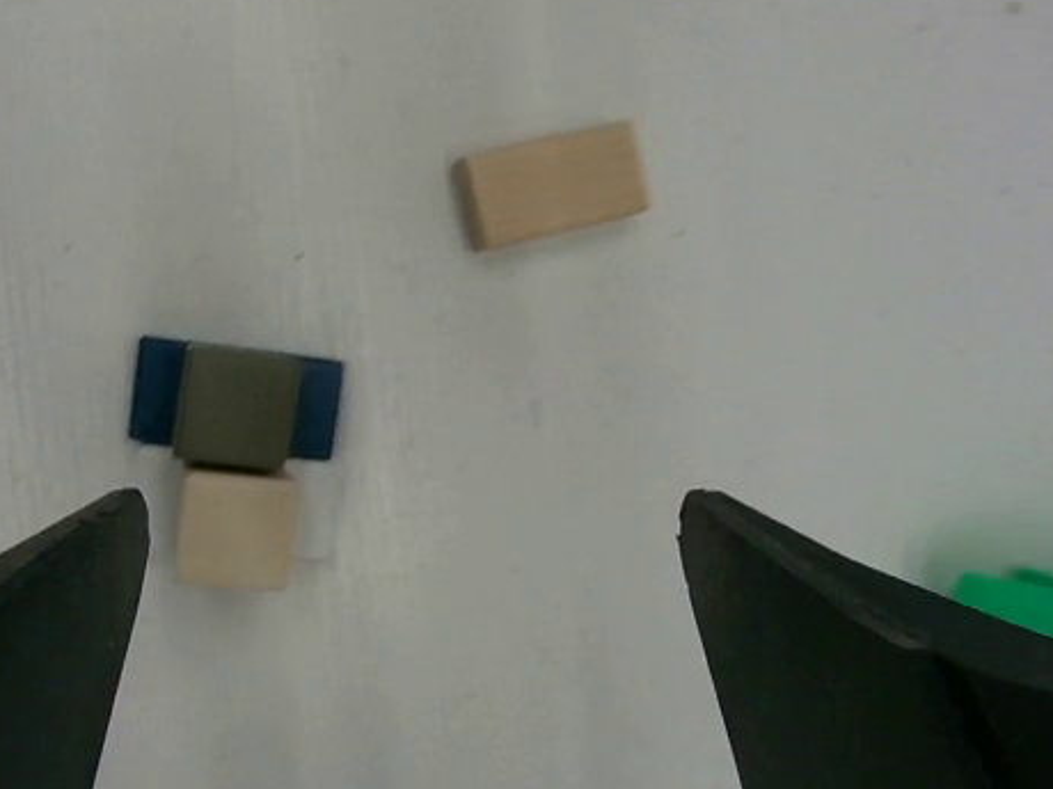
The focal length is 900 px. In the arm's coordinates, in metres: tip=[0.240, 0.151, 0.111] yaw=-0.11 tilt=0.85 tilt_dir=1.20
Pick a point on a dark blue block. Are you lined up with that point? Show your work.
Dark blue block: pixel (163, 357)
Going straight down, the gripper lands at: (317, 418)
Gap right in the picture ≈ -0.043 m
Gap up in the picture ≈ 0.018 m
Picture right, in the arm's axes = (cos(yaw), sin(yaw)) = (cos(-0.11), sin(-0.11)) = (0.994, -0.110)
Picture up, in the arm's axes = (-sin(yaw), cos(yaw)) = (0.110, 0.994)
Move = gap right × picture right + gap up × picture up = -0.043 × (0.994, -0.110) + 0.018 × (0.110, 0.994) = (-0.041, 0.023) m
Goal = tip + move = (0.240, 0.151) + (-0.041, 0.023) = (0.199, 0.174) m
Distance to move = √((-0.041)² + 0.023²) = 0.047 m
Lined up (within 0.02 m)? 0.047 ≥ 0.02, so no
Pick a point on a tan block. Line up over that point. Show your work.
Tan block: pixel (575, 179)
Going straight down, the gripper lands at: (317, 418)
Gap right in the picture ≈ 0.082 m
Gap up in the picture ≈ 0.072 m
Picture right, in the arm's axes = (cos(yaw), sin(yaw)) = (cos(-0.11), sin(-0.11)) = (0.994, -0.110)
Picture up, in the arm's axes = (-sin(yaw), cos(yaw)) = (0.110, 0.994)
Move = gap right × picture right + gap up × picture up = 0.082 × (0.994, -0.110) + 0.072 × (0.110, 0.994) = (0.089, 0.063) m
Goal = tip + move = (0.240, 0.151) + (0.089, 0.063) = (0.329, 0.214) m
Distance to move = √(0.089² + 0.063²) = 0.109 m
Lined up to begin with (within 0.02 m)? 0.109 ≥ 0.02, so no
